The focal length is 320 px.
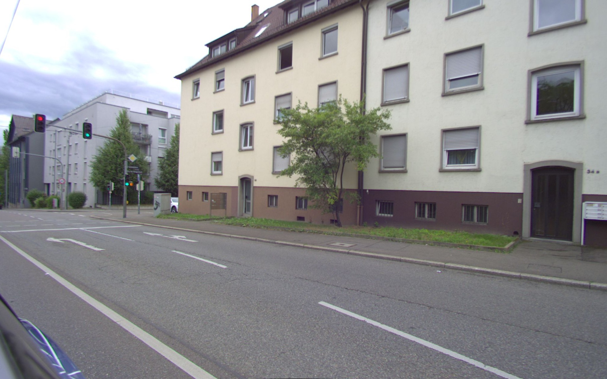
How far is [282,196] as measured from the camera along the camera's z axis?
1814 cm

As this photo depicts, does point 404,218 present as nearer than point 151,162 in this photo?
Yes

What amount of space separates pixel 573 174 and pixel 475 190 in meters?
2.77

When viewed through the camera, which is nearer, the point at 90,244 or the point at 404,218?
the point at 90,244

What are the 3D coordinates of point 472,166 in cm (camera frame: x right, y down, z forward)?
(644, -79, 1171)

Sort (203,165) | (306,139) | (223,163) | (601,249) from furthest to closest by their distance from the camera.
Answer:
(203,165) > (223,163) > (306,139) > (601,249)

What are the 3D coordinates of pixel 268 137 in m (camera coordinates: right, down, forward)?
(-1.84, -3.00, 19.03)

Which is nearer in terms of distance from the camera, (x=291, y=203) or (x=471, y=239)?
(x=471, y=239)

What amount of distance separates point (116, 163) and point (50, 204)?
1401 cm

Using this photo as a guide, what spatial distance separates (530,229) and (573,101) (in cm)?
540

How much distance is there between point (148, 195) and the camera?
40457 mm

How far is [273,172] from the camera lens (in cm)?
1862

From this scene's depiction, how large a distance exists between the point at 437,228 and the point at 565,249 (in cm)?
415

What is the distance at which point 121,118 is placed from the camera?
1500 inches

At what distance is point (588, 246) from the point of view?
9267 millimetres

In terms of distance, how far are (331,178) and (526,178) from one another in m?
6.68

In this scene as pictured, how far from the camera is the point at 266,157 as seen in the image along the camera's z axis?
1903 centimetres

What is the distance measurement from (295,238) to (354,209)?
172 inches

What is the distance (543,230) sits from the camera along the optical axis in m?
10.4

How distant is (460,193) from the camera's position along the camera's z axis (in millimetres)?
11892

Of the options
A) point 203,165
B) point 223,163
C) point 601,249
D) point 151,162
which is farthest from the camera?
point 151,162

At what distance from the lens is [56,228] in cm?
1654

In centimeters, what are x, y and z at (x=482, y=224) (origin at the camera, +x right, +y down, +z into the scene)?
(670, 128, 1149)
